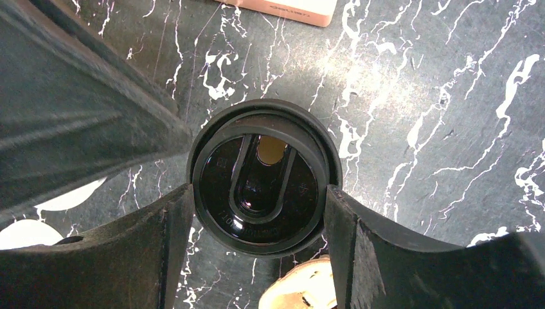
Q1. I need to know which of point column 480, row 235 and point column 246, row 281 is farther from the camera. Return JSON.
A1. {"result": "point column 246, row 281"}

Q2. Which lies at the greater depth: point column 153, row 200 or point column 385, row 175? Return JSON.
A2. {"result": "point column 153, row 200"}

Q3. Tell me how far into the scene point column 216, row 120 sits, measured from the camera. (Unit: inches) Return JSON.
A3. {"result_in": 6}

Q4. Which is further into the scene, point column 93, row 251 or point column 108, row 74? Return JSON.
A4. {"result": "point column 108, row 74"}

